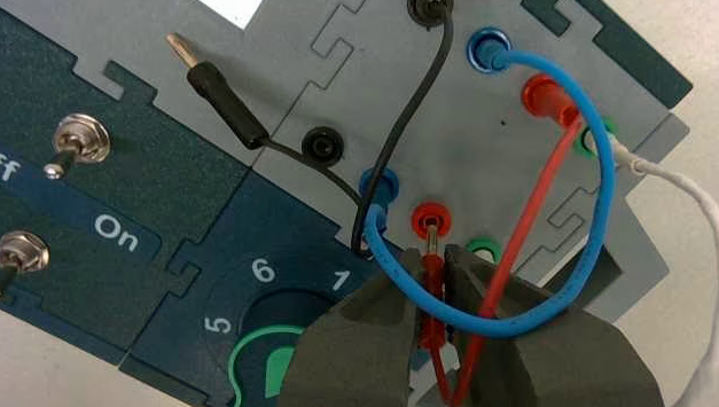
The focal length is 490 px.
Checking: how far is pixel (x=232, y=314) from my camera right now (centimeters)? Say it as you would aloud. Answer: twenty centimetres
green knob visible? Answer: yes
